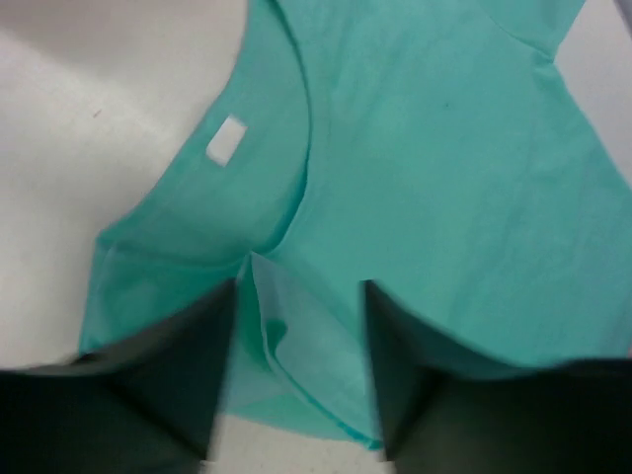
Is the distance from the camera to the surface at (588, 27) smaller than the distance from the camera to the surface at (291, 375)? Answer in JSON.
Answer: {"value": false}
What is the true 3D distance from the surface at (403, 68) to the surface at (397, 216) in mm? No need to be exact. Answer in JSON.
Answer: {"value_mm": 104}
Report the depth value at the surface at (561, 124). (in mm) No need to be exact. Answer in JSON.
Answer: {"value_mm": 349}
